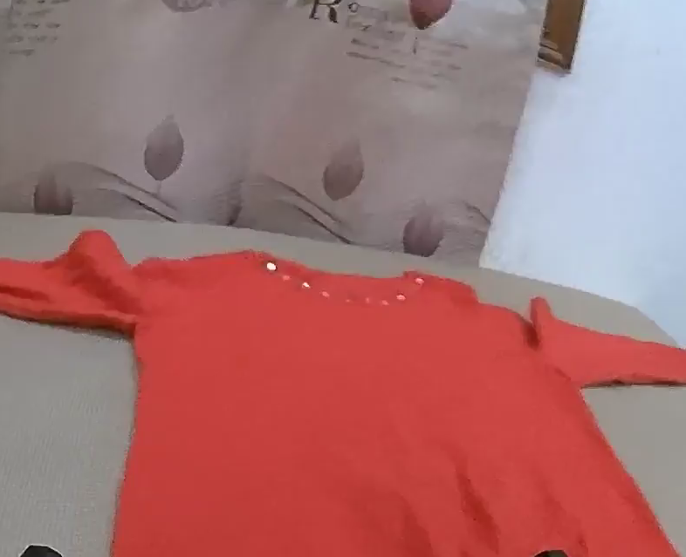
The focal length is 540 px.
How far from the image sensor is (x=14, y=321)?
15.43 inches

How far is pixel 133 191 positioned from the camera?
0.682 m

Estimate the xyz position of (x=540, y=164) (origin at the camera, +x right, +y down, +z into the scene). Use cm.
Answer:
(28.8, -17.7, 74.1)

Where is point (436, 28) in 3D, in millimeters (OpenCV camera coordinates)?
(125, -332, 642)

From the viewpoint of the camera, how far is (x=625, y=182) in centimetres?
76.3

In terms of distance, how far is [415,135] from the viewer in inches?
27.20

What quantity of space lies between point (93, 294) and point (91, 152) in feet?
0.983

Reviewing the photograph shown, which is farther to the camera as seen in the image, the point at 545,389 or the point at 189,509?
the point at 545,389

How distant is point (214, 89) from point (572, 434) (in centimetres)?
56.5

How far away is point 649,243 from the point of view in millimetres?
807

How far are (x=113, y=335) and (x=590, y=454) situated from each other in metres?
0.394

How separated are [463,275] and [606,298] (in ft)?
0.955

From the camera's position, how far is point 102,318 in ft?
1.322

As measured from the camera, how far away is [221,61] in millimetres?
633

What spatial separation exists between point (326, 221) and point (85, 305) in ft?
1.241

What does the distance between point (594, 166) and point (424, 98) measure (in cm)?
29.0

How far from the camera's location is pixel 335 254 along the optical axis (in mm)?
692

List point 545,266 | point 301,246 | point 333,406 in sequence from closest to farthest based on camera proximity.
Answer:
point 333,406
point 301,246
point 545,266

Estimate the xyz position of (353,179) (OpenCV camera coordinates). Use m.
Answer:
(0.014, -0.132, 0.703)

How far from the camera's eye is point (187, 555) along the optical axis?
21.9 centimetres

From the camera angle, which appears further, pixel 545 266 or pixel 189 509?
pixel 545 266

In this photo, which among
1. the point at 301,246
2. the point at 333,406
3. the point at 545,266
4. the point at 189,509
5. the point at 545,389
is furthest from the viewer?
the point at 545,266
